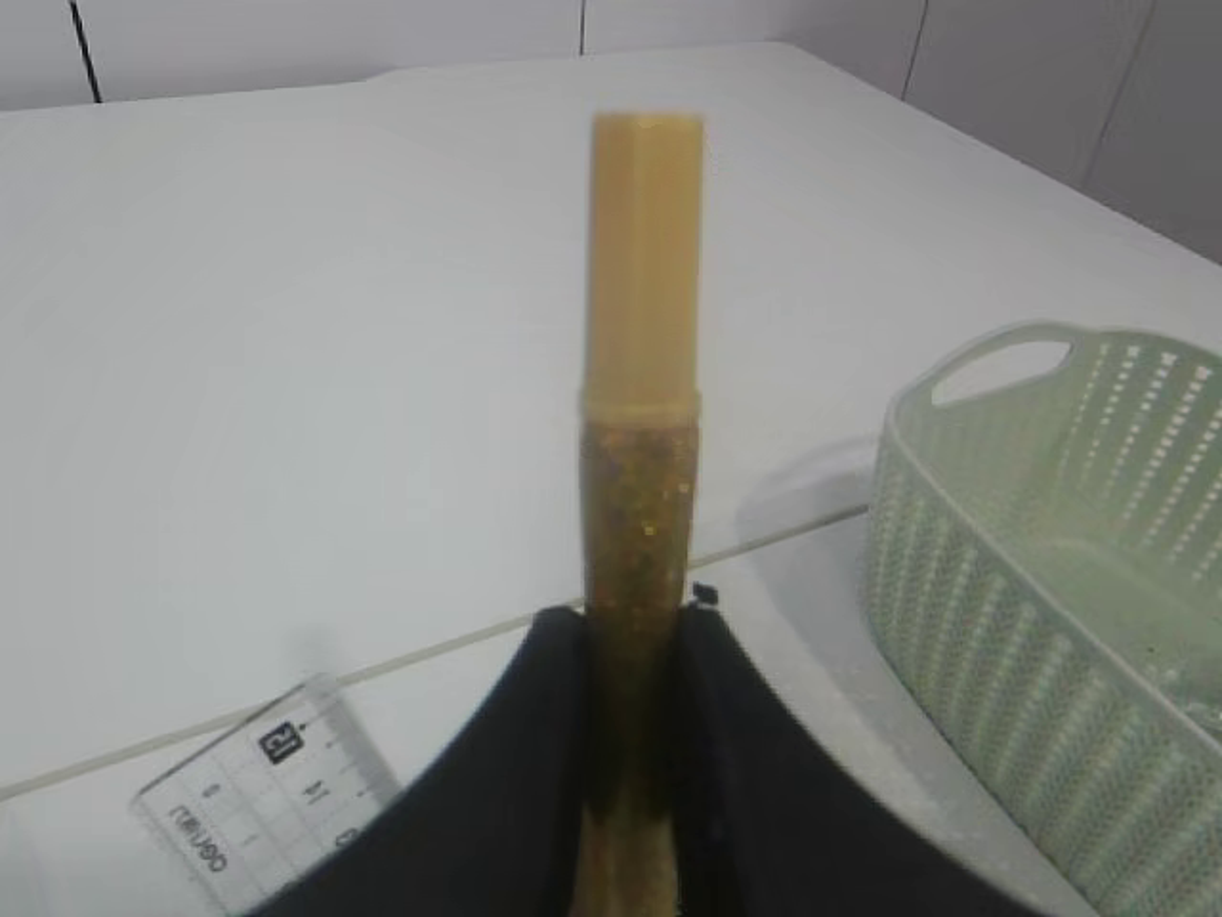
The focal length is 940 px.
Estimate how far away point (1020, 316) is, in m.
0.541
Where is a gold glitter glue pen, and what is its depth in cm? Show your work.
Position in the image: (640, 383)
Opposite edges: (580, 513), (691, 516)
Size in the image = √((691 − 580)² + (516 − 513)²) = 111 px
Actual size ≈ 1.3 cm
Depth = focal length × actual size / size in the image = 940 × 1.3 / 111 = 11.0 cm
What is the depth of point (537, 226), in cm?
58.4
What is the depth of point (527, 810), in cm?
7.5
